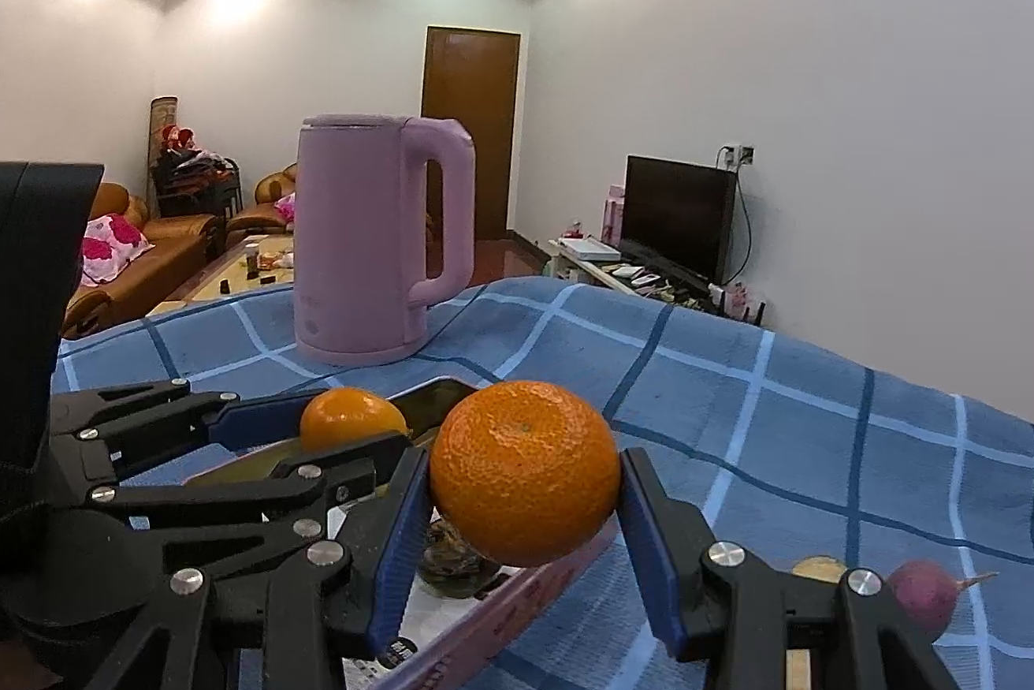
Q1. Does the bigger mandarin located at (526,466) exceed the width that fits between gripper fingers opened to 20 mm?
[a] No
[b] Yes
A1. [b]

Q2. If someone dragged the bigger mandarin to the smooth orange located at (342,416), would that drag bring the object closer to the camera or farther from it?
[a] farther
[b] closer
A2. [a]

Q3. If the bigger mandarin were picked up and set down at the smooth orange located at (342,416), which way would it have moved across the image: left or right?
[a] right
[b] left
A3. [b]

